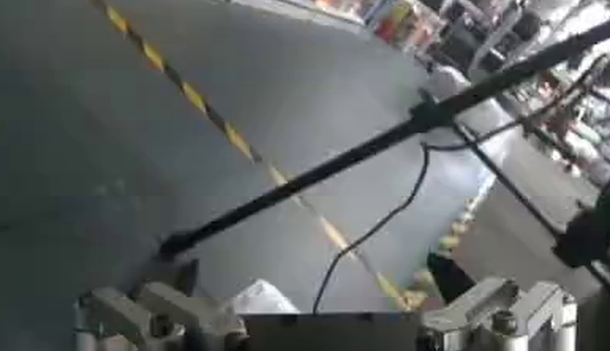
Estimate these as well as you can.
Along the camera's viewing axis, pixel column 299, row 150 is 5.2 feet out.
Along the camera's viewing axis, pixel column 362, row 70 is 10.5 feet out.
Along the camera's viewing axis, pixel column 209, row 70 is 5.5 feet out.
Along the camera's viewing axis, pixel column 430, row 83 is 12.3 feet out.
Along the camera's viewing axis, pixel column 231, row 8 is 8.0 feet out.
